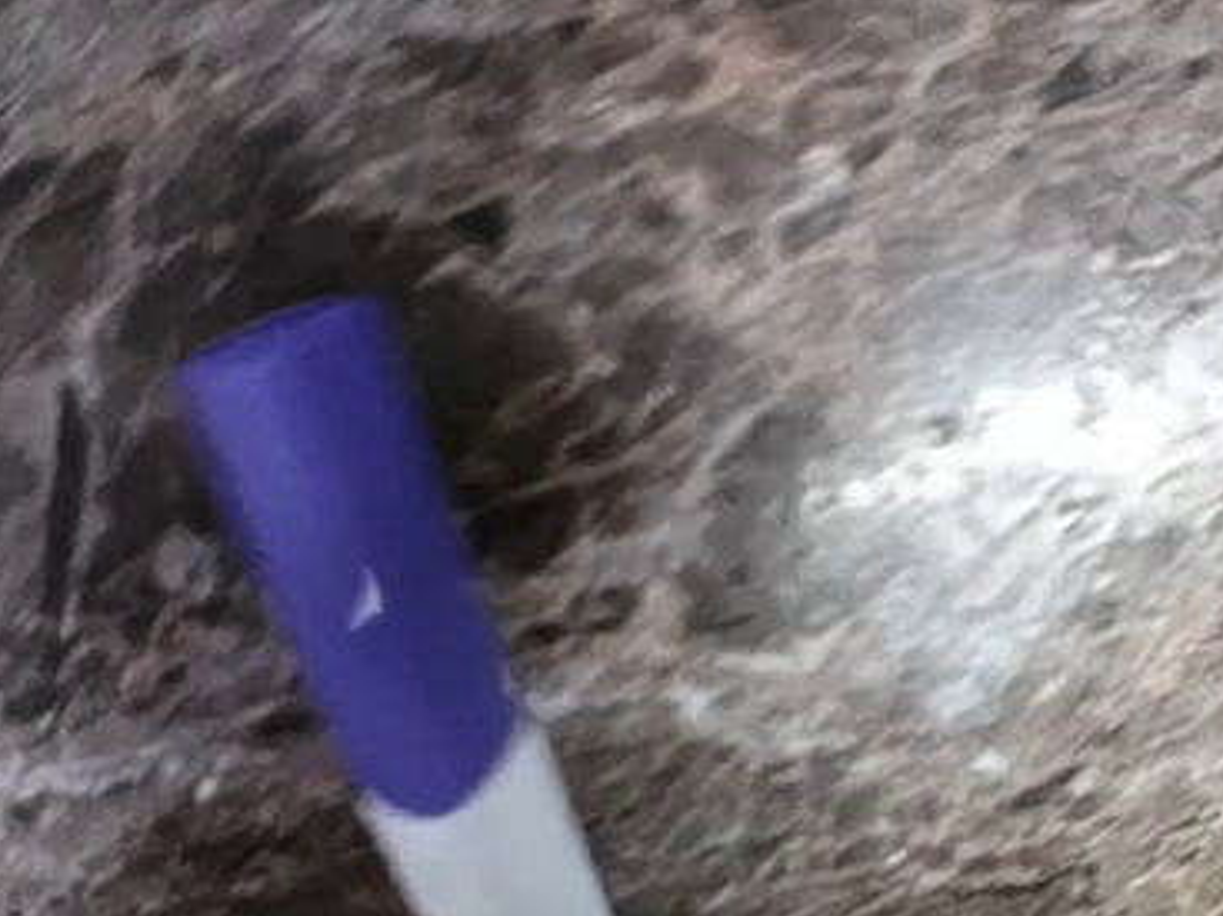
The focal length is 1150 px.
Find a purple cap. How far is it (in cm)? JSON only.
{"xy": [301, 408], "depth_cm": 5.7}
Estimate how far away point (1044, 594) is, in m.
0.079
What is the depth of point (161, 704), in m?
0.076
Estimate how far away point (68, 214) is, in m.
0.064
